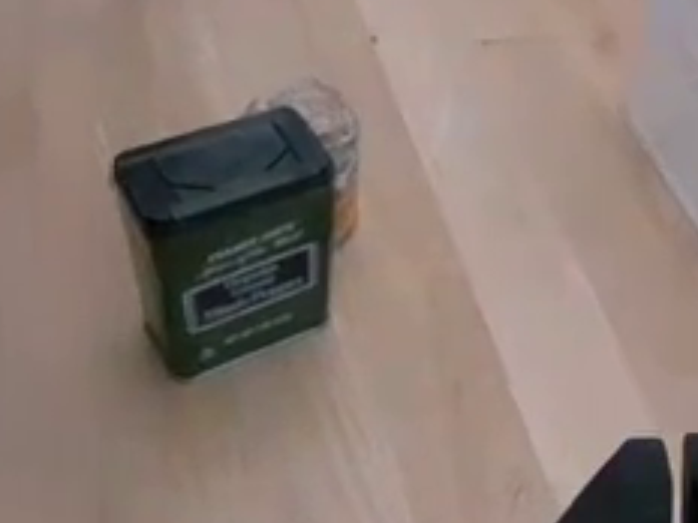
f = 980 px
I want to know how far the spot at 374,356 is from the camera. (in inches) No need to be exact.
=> Approx. 14 inches
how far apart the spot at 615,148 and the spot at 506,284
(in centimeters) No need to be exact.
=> Approx. 10 centimeters
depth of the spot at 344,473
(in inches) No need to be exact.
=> Approx. 13 inches
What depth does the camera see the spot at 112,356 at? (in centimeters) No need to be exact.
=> Approx. 35 centimeters
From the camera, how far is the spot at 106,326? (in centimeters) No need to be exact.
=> Approx. 36 centimeters
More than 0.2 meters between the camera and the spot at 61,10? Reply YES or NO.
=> YES
